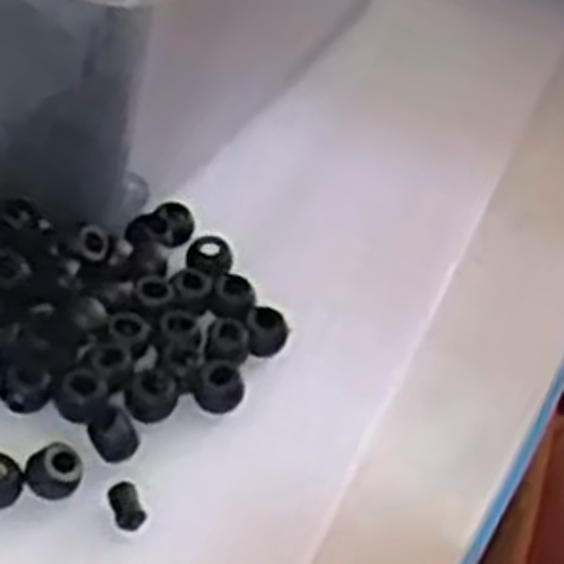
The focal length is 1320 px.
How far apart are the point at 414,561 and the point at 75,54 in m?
0.198

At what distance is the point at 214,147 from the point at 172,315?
9.6 cm

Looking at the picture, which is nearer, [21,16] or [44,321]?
[21,16]

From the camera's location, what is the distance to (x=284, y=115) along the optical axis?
1.874 ft

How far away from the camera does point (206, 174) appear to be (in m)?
0.525

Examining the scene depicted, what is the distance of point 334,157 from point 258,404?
14.7cm

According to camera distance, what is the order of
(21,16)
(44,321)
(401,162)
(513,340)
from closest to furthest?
(21,16) < (44,321) < (513,340) < (401,162)

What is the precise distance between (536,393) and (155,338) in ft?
0.470

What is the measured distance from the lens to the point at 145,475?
427mm

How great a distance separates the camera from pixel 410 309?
1.691 feet

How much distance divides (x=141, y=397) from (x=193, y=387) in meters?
0.019

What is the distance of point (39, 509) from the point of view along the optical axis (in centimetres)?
41.2

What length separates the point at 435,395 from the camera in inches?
19.30

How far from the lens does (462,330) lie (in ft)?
1.696

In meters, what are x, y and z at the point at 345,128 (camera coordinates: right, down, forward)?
(0.028, -0.068, 0.586)

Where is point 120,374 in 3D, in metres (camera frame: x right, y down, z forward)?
(-0.054, 0.031, 0.445)

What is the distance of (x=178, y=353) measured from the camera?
459 mm

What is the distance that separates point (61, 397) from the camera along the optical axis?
1.445 ft

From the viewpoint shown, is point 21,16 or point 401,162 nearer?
point 21,16

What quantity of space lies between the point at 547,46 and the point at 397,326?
0.786ft

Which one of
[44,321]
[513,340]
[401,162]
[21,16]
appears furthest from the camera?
[401,162]

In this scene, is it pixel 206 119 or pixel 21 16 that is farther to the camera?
pixel 206 119

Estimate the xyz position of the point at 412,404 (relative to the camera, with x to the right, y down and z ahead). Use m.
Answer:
(0.046, 0.043, 0.484)
